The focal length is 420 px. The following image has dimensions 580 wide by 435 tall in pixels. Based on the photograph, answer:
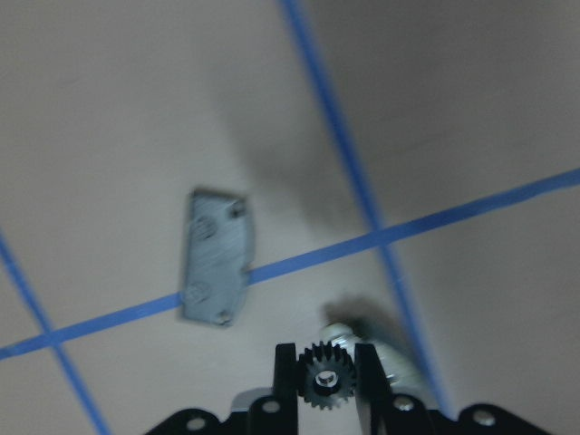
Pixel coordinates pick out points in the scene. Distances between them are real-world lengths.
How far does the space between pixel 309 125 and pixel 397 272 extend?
11.1 centimetres

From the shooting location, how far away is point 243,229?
264 mm

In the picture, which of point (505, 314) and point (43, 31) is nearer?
point (43, 31)

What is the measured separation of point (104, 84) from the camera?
0.833 ft

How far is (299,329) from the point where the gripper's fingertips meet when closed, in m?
0.129

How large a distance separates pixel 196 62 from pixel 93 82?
0.064 m

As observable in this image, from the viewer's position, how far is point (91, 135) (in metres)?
0.261

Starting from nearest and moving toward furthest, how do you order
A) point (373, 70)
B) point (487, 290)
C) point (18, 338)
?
point (373, 70), point (487, 290), point (18, 338)

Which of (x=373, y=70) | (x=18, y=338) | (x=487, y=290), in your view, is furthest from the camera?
(x=18, y=338)

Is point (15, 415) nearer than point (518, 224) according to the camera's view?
No

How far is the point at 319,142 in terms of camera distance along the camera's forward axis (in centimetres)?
25.8

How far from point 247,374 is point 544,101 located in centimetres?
25.9

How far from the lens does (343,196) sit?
26.5cm

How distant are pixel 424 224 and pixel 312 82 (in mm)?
113

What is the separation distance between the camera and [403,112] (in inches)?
9.93

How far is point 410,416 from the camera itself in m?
0.108

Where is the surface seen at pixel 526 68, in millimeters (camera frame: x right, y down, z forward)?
(136, -88, 244)

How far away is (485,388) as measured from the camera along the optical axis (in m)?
0.293

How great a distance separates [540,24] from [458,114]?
0.066 m

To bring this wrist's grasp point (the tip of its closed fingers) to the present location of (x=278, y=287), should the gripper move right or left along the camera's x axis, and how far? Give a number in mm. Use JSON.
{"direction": "left", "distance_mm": 22}

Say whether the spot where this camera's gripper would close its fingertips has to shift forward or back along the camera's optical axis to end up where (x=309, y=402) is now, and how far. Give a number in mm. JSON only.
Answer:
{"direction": "back", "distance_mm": 48}

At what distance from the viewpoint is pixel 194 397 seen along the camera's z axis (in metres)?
0.302

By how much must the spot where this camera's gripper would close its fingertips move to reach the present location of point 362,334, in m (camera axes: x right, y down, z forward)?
(0.032, 0.015, 0.102)

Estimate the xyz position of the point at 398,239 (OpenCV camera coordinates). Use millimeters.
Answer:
(68, 13, 271)

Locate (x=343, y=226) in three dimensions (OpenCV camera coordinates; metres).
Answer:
(0.032, 0.004, 0.270)

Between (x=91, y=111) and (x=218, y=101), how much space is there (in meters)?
0.079
